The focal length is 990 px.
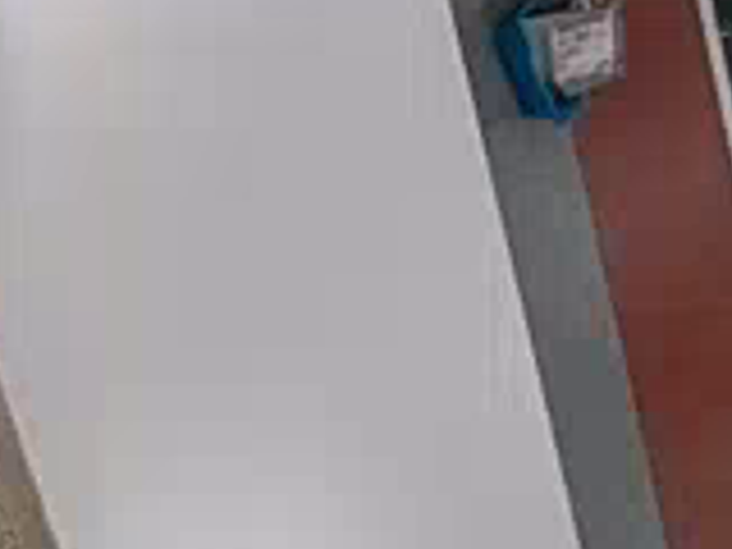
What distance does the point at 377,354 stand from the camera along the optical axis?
1.035ft

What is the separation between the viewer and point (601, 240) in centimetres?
211.4

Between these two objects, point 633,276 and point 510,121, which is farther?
point 633,276

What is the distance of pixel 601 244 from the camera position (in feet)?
6.92

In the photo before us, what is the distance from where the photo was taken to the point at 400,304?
1.069 ft

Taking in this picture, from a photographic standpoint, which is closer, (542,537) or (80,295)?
(80,295)

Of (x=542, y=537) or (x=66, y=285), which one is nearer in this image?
(x=66, y=285)

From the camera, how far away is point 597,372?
6.722ft

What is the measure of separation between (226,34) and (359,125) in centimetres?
5.9

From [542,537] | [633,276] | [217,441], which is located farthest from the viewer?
[633,276]

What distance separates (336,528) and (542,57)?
63.95 inches

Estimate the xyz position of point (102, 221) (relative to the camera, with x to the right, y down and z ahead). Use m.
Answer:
(-0.065, -0.013, 0.242)

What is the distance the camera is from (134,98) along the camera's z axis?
0.25 meters

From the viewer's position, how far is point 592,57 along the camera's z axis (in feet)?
6.11

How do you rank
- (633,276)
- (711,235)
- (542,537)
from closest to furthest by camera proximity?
(542,537)
(633,276)
(711,235)

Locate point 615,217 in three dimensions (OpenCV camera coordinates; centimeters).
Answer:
(54.1, -12.8, 216.8)

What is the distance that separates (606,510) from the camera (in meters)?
2.03

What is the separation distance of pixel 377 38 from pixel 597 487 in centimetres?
181.1

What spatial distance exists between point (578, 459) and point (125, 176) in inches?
71.80

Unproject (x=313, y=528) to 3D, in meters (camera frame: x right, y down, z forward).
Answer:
(-0.015, 0.071, 0.291)

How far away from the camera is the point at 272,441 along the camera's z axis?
280 mm

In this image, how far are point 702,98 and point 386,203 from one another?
97.44 inches

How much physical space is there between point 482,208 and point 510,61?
1.54 m
